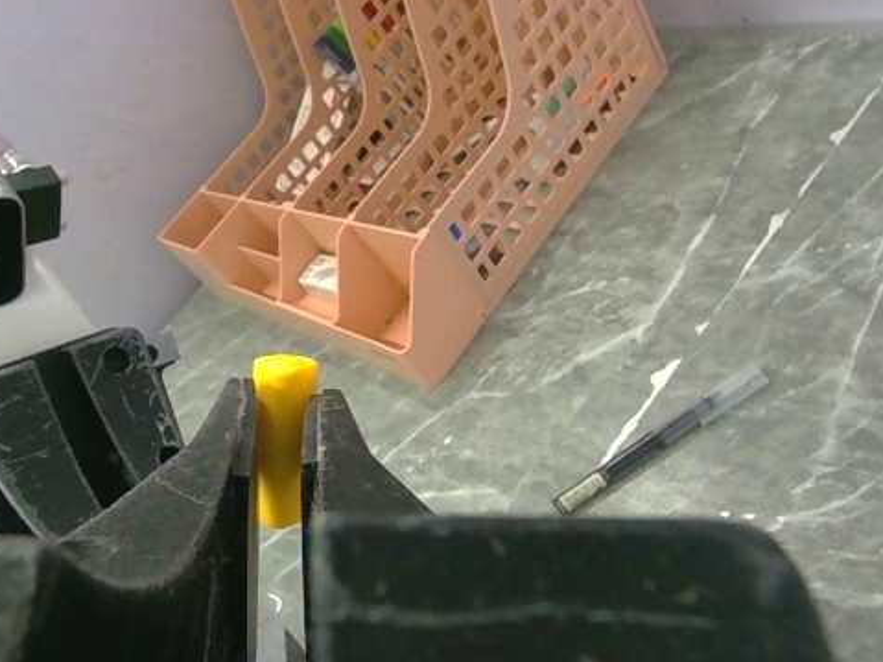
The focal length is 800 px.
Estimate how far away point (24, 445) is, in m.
0.205
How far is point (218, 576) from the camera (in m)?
0.089
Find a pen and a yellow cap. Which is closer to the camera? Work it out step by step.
Pen: at (749, 382), depth ~ 41.6 cm
Yellow cap: at (286, 375), depth ~ 14.5 cm
Comparison: 14.5 < 41.6
Closer to the camera: yellow cap
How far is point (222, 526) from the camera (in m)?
0.092
